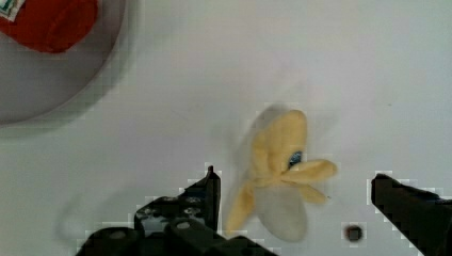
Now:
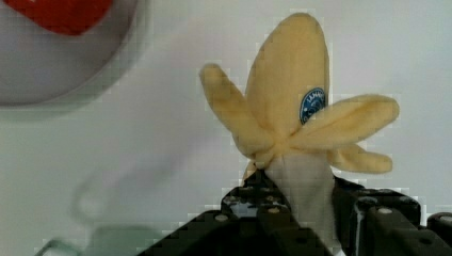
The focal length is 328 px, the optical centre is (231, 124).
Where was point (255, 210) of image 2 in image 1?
on the gripper
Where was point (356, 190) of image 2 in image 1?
on the gripper
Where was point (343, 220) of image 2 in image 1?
on the gripper
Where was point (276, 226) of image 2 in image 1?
on the gripper
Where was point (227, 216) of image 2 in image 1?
on the gripper
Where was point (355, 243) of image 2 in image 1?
on the gripper
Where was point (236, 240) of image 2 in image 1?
on the gripper
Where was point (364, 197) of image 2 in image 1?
on the gripper
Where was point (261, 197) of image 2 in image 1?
on the gripper
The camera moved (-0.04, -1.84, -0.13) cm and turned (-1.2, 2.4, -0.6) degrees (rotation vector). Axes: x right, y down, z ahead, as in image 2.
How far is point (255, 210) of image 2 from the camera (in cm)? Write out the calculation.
Same point in image 1: it moves with the camera, so can't triangulate
Depth by eye ≈ 11.6 cm
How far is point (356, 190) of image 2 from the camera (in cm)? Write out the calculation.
Same point in image 1: it moves with the camera, so can't triangulate
Depth by eye ≈ 13.9 cm
